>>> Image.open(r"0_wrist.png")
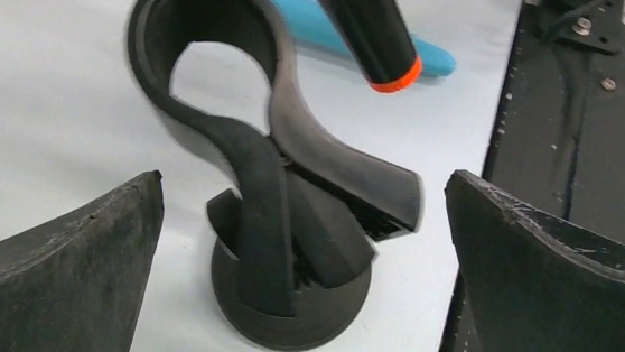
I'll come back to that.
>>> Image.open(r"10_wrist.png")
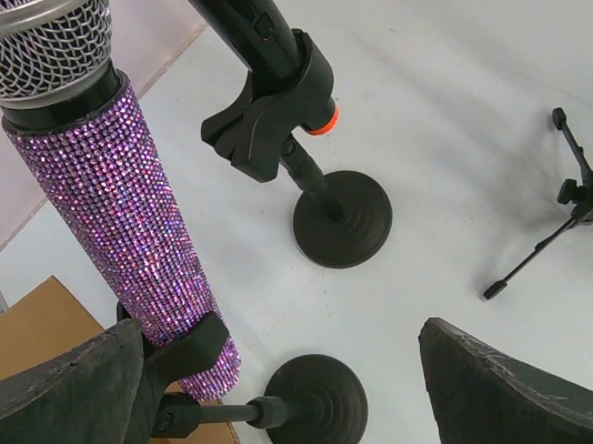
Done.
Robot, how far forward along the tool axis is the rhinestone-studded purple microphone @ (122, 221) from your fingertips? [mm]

39

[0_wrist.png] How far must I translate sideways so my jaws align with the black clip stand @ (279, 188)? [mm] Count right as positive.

-6

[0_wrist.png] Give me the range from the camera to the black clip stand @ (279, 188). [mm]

123

